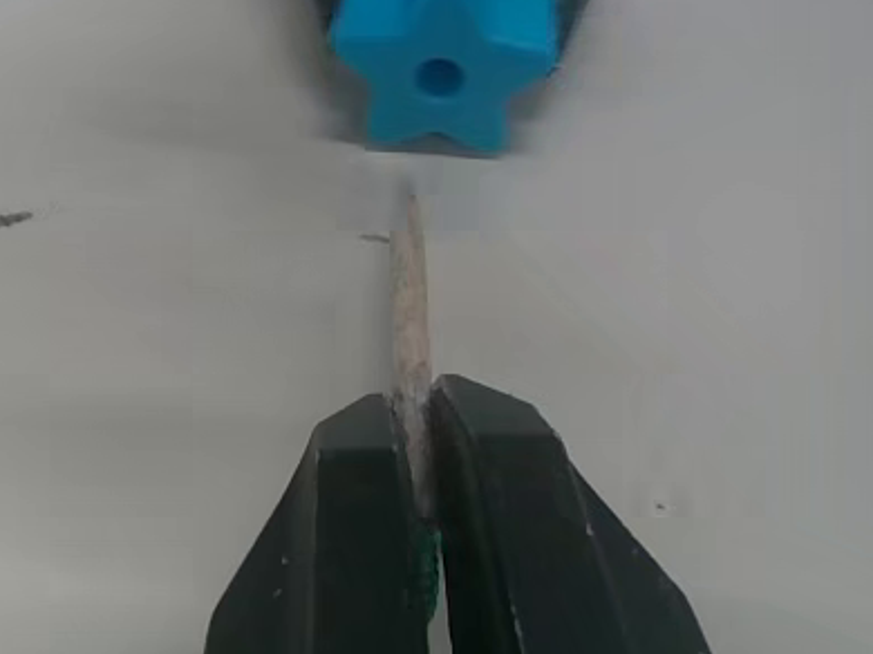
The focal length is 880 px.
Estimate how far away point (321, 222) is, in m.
0.135
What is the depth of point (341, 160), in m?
0.142
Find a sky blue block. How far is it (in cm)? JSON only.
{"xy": [442, 23], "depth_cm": 12.8}
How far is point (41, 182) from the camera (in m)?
0.143
